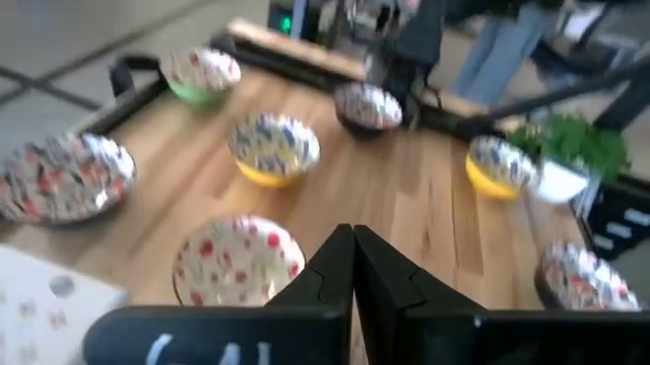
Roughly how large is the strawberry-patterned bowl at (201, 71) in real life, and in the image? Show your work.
Physical size ≈ 11.3 cm
Edges: (165, 76), (240, 76)
Size in pixels = 240 − 165 = 75 px
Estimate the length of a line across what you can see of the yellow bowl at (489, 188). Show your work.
Physical size ≈ 7.9 cm
Edges: (466, 169), (508, 199)
Size in pixels = √((508 − 466)² + (199 − 169)²) = 52 px
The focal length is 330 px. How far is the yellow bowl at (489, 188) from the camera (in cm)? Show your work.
Depth = focal length × physical size / size in pixels = 330 × 7.9 / 52 = 50.1 cm
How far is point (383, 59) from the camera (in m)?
0.654
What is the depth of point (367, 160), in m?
0.544
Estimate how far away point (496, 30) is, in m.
1.575
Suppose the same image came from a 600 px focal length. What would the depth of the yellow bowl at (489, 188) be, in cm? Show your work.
Depth = focal length × physical size / size in pixels = 600 × 7.9 / 52 = 91.2 cm
